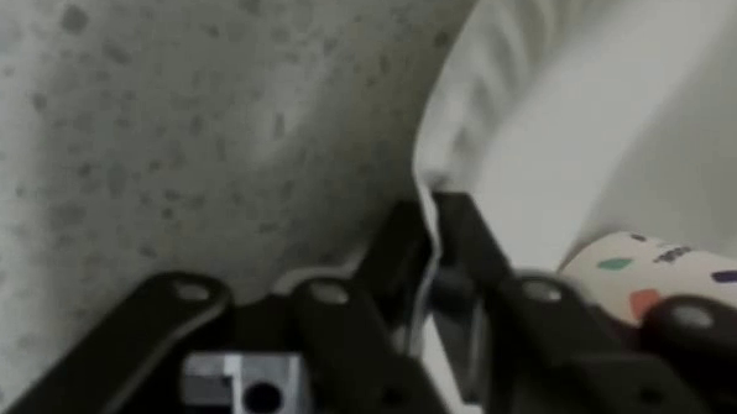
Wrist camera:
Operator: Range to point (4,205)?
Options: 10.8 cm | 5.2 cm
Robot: 10.8 cm
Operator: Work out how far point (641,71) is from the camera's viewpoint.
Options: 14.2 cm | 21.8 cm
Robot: 21.8 cm
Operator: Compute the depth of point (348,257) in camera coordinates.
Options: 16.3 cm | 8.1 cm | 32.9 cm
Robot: 16.3 cm
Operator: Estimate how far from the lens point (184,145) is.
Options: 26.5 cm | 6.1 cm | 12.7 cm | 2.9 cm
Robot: 12.7 cm
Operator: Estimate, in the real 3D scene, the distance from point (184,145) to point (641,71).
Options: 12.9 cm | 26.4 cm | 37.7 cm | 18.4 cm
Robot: 12.9 cm
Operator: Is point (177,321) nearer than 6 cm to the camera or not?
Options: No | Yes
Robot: No
